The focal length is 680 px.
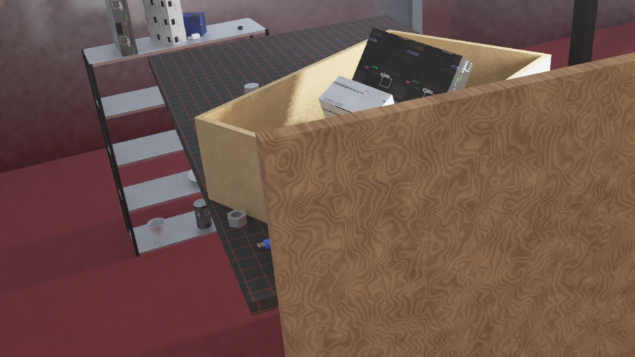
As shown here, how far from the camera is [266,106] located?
52.65 inches

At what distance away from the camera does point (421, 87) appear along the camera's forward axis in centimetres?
120.2

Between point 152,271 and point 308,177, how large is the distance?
223.6 cm

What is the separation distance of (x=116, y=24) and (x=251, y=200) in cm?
148.1

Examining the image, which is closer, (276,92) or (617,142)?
(617,142)

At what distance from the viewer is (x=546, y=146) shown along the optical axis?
696 millimetres

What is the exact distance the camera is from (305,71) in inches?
55.03

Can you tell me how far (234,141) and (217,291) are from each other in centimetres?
150.9

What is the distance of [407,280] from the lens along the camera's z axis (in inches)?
28.06

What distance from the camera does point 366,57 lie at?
1273mm

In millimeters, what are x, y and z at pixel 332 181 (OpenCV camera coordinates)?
(14, 3, 628)

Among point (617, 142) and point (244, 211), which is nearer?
point (617, 142)

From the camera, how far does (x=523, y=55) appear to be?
1.39 meters

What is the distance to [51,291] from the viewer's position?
2657 millimetres

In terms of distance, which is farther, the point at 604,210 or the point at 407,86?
the point at 407,86

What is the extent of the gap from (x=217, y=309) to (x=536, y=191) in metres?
1.92

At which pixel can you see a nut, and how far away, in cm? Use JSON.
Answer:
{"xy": [237, 218], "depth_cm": 119.6}

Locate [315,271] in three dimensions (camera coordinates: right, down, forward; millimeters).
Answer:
(-2, 92, 667)
